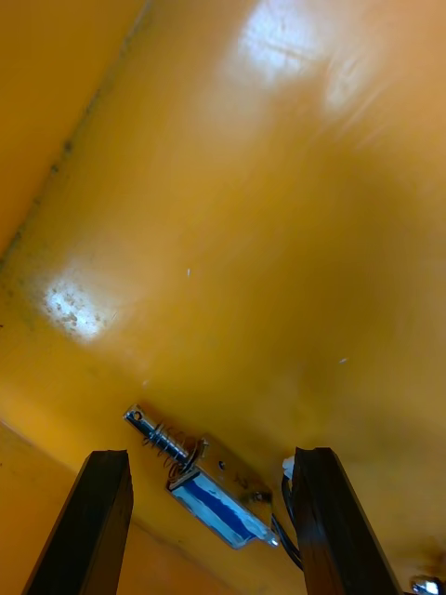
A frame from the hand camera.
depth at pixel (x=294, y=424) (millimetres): 106
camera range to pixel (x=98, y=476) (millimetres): 90
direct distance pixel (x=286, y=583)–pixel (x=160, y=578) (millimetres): 47
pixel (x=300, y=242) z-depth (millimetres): 86
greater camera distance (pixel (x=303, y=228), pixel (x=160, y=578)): pixel (x=160, y=578)
